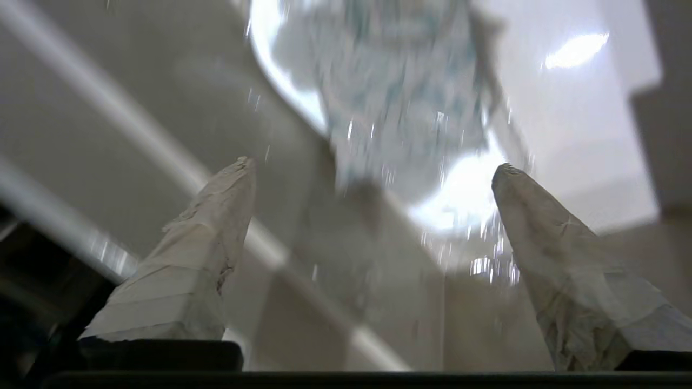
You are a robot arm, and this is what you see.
Prompt: What's the camera-distance offset of the spot at pixel 575,191 beyond the spot at pixel 597,60?
Options: 0.068 meters | 0.045 meters | 0.151 meters | 0.101 meters
Response: 0.068 meters

Prompt: Depth-wise, the spot at pixel 567,74 or the spot at pixel 621,178: which comes first?
Options: the spot at pixel 621,178 | the spot at pixel 567,74
Response: the spot at pixel 567,74

Prompt: How far from the camera would you say the spot at pixel 620,206 is?
Options: 0.298 meters | 0.094 meters | 0.167 meters | 0.532 meters
Response: 0.298 meters

Prompt: Quick one: depth of the spot at pixel 647,88?
Options: 0.150 meters | 0.236 meters
Response: 0.236 meters

Prompt: the camera and the spot at pixel 602,147 less than 0.57 meters apart?
Options: Yes | No
Response: Yes

Prompt: What is the Euclidean distance between the spot at pixel 647,88 and the spot at pixel 567,74?
Options: 0.078 meters | 0.052 meters
Response: 0.052 meters

